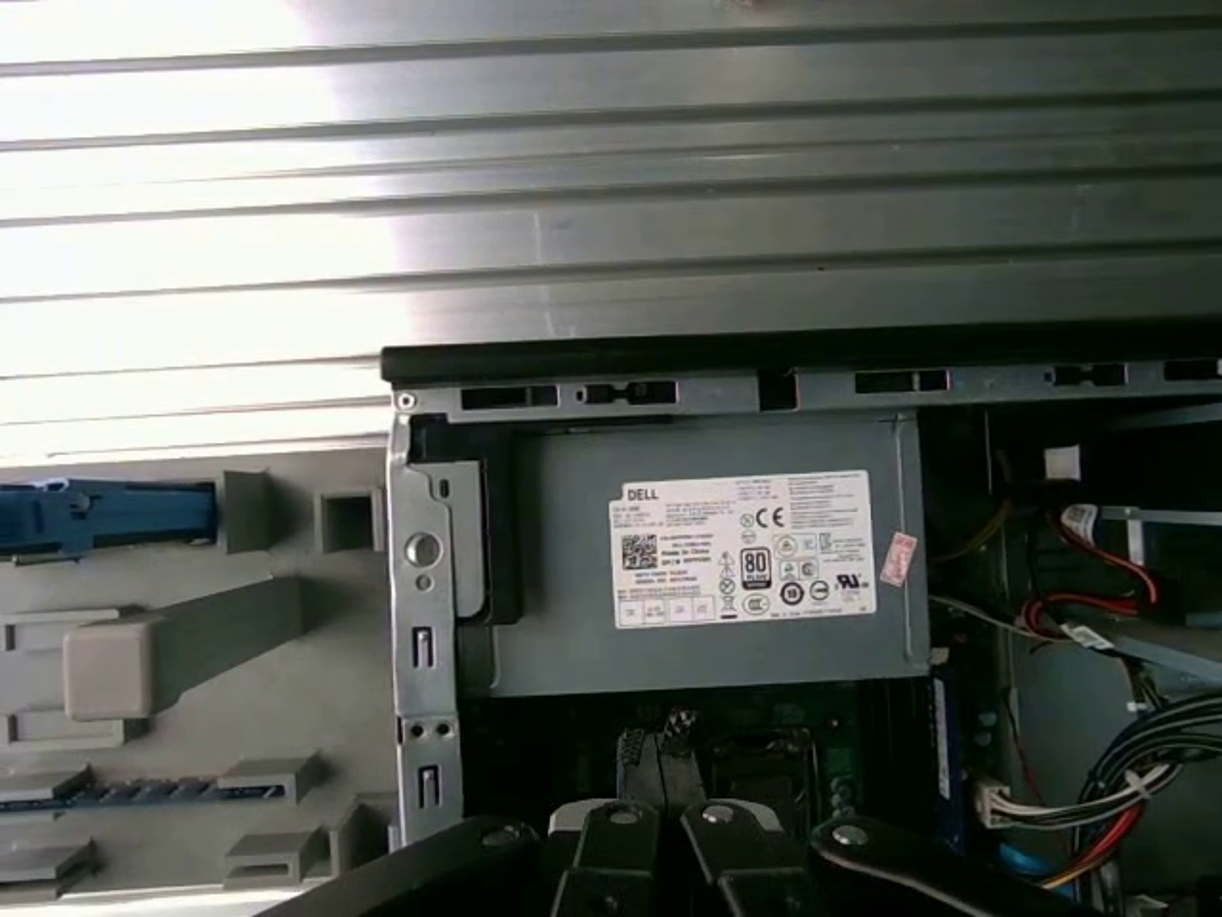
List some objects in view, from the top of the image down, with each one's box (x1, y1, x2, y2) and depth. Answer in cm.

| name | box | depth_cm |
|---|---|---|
| grey power supply unit | [388, 374, 928, 837] | 22.0 |
| grey plastic panel | [460, 413, 928, 697] | 21.8 |
| grey plastic panel | [0, 449, 395, 892] | 36.5 |
| blue plastic clip | [0, 480, 218, 560] | 23.1 |
| red wire | [1022, 592, 1138, 638] | 33.4 |
| black cable bundle | [1046, 693, 1222, 886] | 30.5 |
| white cable connector | [974, 778, 1012, 829] | 33.7 |
| red wire | [1083, 804, 1144, 862] | 31.1 |

